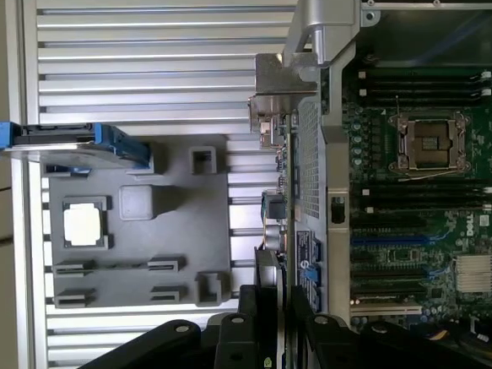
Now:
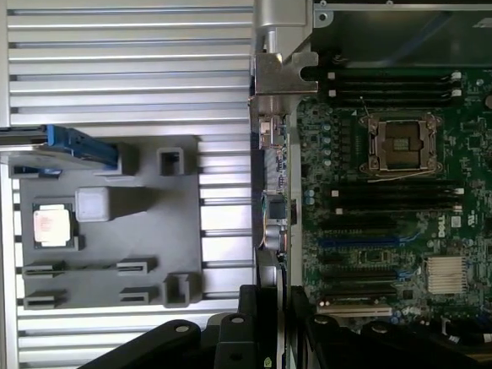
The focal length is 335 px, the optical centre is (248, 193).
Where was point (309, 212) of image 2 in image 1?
hidden
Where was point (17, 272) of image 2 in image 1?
[46, 271]
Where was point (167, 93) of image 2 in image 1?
[196, 92]
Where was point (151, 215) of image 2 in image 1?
[180, 214]
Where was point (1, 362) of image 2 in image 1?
[30, 360]
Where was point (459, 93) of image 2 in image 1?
[489, 92]
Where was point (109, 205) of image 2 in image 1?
[152, 203]
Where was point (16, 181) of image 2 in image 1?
[45, 180]
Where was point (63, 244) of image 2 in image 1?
[93, 243]
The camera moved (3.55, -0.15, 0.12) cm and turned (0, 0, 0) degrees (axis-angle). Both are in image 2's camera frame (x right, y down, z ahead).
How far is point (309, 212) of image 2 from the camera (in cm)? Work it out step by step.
Match in image 1: hidden, so can't triangulate
Depth ≈ 39.5 cm
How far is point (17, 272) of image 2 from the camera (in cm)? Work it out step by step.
Match in image 1: (46, 271)
Lens distortion: small
Corrected for the turn = (46, 271) rotated by (0, 0, 0) degrees = (46, 271)
Disparity in x = 46 − 17 = 29 px
Pixels from centre = 46 − 248 = -202 px
Depth = (focal length × move right − pixels from centre × move ahead) / disparity = (335 × 3.55 − (-202) × 0.12) / 29 = (1189.25 − (-24.24)) / 29 = 1213.49 / 29 = 41.8 cm
